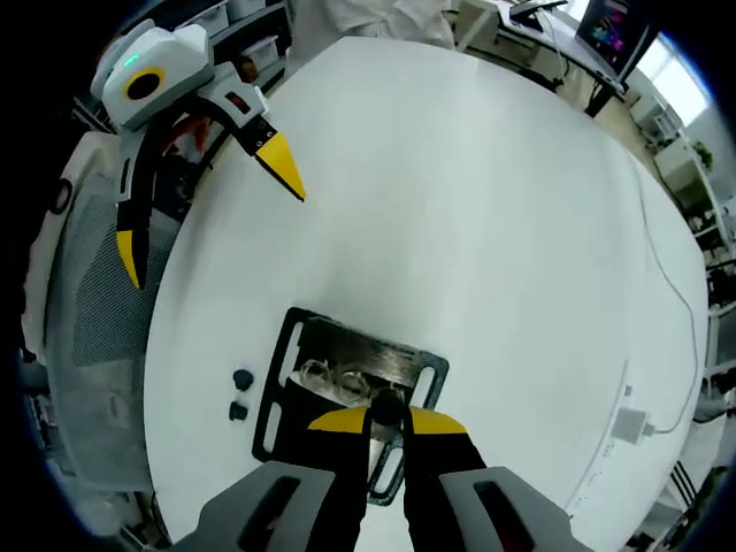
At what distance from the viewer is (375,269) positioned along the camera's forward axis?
0.654 ft

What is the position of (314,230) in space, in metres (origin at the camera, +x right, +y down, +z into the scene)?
(-0.060, -0.055, 0.205)

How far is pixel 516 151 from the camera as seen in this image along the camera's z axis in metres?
0.22

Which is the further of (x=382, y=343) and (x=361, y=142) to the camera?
(x=361, y=142)

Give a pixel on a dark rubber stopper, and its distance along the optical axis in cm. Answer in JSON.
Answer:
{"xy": [388, 405], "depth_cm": 11.8}

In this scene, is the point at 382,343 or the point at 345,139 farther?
the point at 345,139

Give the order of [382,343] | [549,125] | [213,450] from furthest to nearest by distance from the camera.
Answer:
[549,125], [213,450], [382,343]

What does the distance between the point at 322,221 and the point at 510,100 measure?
333 millimetres

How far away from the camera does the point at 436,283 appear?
198mm

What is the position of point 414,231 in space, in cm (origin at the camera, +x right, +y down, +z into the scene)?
(2.8, -5.3, 20.5)

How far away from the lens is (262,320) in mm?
192

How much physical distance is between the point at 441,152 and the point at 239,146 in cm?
24.1

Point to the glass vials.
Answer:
(354, 388)

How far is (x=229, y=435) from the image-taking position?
175 millimetres

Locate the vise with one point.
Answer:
(278, 385)

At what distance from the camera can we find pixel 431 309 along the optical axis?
195mm

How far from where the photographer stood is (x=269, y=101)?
0.784 feet

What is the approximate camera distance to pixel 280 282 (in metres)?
0.20

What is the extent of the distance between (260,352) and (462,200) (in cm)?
22.9

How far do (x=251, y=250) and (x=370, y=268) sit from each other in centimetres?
11.5
